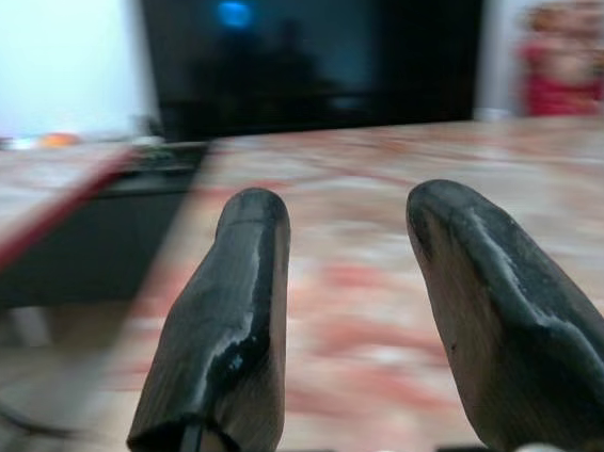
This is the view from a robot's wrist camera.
### Say the depth of point column 218, row 447. Measure in cm. Write numbers in words.
Six centimetres

### Estimate the camera's range to point column 413, row 243. Measure in cm. Write numbers in words.
Ten centimetres

### How far back from the lens is point column 501, row 283, in cm? Write numbers in words.
Six centimetres

### Estimate the camera's range to point column 394, row 319. Measure in cm. Write numbers in words.
Twenty-seven centimetres

